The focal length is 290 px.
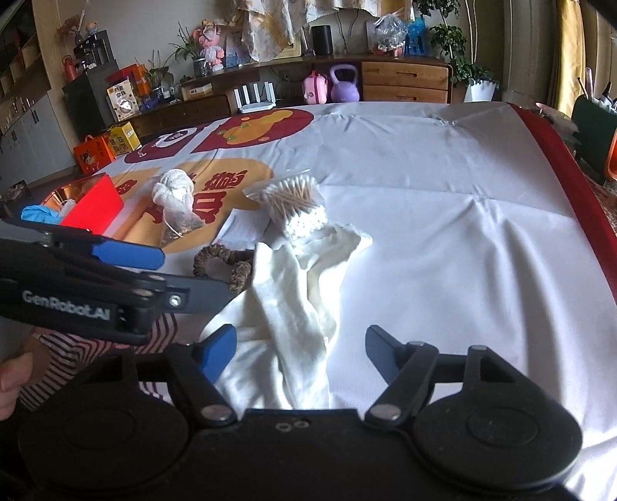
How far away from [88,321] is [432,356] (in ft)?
0.374

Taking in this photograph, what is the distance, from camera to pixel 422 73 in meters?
1.237

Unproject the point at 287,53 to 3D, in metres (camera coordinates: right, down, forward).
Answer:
(-0.100, -1.357, 1.503)

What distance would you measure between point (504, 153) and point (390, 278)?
0.323 meters

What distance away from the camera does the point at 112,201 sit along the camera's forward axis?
358 millimetres

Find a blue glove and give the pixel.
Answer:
(41,214)

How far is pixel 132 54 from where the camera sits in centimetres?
161.9

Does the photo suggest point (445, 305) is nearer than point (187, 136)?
Yes

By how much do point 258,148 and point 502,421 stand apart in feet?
1.541

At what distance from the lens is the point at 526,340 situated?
0.163m

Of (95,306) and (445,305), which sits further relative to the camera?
(445,305)

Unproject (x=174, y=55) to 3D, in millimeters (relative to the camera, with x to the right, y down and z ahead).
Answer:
(-994, -1611, 1628)

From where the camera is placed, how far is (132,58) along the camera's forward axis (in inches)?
64.60

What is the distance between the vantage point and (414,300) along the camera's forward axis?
0.679 feet

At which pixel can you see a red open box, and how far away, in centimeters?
[93,200], 31.8 centimeters

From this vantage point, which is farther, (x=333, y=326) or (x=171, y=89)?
(x=171, y=89)

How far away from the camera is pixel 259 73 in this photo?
1.580 meters

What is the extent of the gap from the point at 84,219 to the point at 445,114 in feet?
2.170

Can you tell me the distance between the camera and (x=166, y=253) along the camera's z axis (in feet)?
0.940
